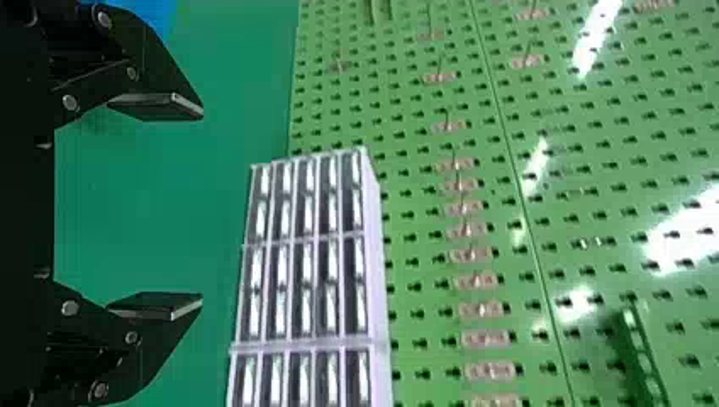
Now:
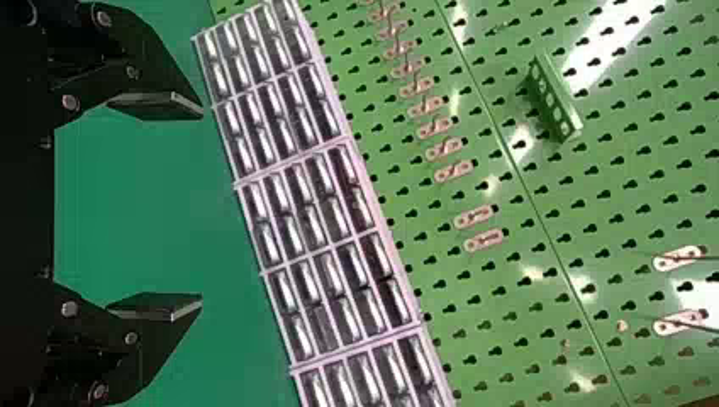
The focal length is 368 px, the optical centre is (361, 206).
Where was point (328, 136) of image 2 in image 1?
[352, 330]
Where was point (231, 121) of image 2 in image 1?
[254, 272]
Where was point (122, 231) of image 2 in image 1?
out of view
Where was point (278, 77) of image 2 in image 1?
[321, 238]
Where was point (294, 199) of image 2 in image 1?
[288, 397]
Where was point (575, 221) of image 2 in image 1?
out of view
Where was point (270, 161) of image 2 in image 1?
[278, 336]
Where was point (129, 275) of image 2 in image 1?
out of view
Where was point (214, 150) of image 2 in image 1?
[222, 304]
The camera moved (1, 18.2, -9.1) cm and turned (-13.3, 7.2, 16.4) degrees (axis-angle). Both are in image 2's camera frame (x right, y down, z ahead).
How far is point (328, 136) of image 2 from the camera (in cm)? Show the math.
Same point in image 1: (352, 330)
Lens distortion: small
Corrected for the turn = (352, 330) rotated by (13.3, -7.2, -16.4) degrees = (330, 246)
Shift in y = 246 - 136 = 110 px
Pixels from centre = 246 - 206 = 40 px
Depth = (focal length * move down - pixels from centre * move ahead) / shift = (368 * 18.2 - 40 * (-9.1)) / 110 = (6697.6 - (-364)) / 110 = 7061.6 / 110 = 64.2 cm
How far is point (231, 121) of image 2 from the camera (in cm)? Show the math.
Same point in image 1: (254, 272)
Lens distortion: small
Corrected for the turn = (254, 272) rotated by (13.3, -7.2, -16.4) degrees = (217, 223)
Shift in y = 223 - 121 = 102 px
Pixels from centre = 223 - 206 = 17 px
Depth = (focal length * move down - pixels from centre * move ahead) / shift = (368 * 18.2 - 17 * (-9.1)) / 102 = (6697.6 - (-154.7)) / 102 = 6852.3 / 102 = 67.2 cm
